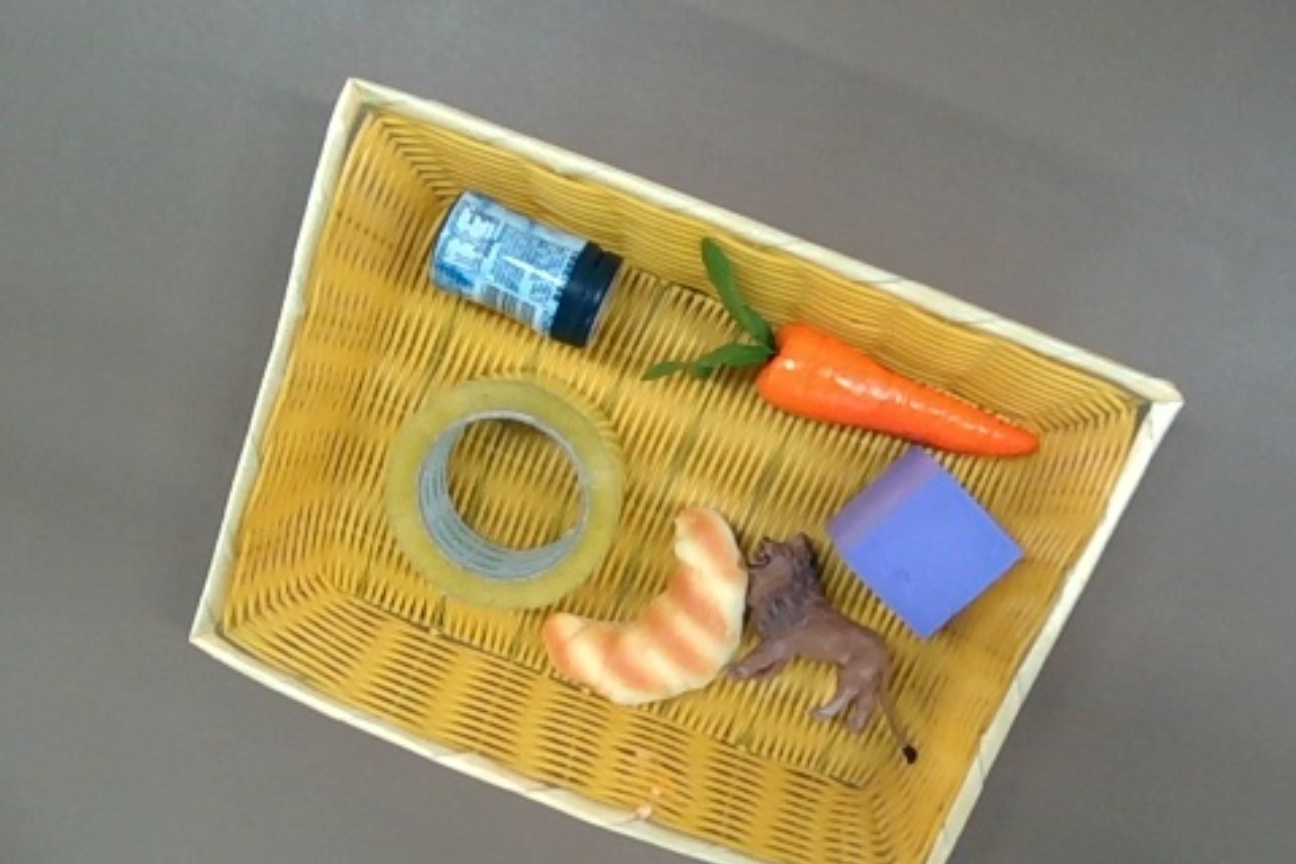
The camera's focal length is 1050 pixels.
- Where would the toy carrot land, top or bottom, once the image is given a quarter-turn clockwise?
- bottom
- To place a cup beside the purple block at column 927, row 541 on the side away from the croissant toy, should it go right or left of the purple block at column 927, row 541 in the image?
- right
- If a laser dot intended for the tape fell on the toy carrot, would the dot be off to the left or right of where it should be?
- right
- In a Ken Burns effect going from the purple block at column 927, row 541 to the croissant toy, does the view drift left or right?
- left
